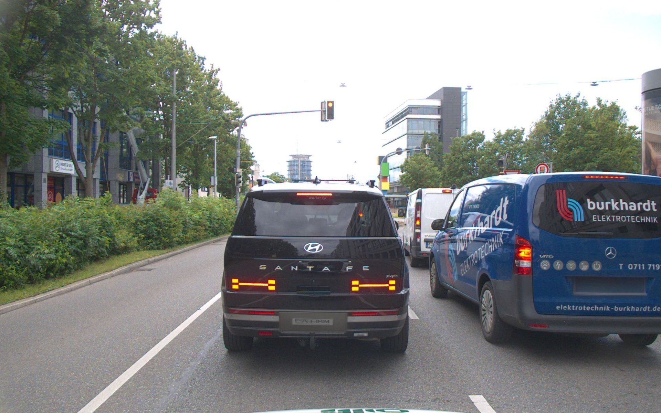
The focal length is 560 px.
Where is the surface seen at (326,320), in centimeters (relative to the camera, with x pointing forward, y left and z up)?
(476, 8, -96)

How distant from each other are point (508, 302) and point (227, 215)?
20459mm

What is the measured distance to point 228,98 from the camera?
189 ft

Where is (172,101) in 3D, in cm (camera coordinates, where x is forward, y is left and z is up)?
(4006, 1180, 699)

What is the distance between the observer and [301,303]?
4.85 metres

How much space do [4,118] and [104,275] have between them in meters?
10.7

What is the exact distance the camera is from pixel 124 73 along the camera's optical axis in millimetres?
25992

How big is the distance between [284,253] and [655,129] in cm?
1251

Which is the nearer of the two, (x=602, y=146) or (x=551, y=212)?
(x=551, y=212)

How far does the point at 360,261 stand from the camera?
4869mm

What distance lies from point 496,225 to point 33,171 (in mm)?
30705

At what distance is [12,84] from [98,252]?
27.3 feet

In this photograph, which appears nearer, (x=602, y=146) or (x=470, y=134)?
(x=602, y=146)

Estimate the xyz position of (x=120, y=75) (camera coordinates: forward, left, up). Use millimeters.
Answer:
(25910, 10044, 5686)

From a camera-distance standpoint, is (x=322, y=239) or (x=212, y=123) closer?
(x=322, y=239)

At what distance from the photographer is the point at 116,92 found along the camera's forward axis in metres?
25.9

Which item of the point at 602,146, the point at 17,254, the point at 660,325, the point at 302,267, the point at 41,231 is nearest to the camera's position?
the point at 302,267

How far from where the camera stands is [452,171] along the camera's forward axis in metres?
66.6

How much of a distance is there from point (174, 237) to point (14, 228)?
8.44 metres

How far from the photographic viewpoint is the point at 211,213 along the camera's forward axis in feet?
75.8

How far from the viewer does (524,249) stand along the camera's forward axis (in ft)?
18.2

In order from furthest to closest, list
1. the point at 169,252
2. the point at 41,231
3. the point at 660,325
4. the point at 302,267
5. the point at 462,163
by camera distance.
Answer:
1. the point at 462,163
2. the point at 169,252
3. the point at 41,231
4. the point at 660,325
5. the point at 302,267

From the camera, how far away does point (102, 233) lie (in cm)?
1397
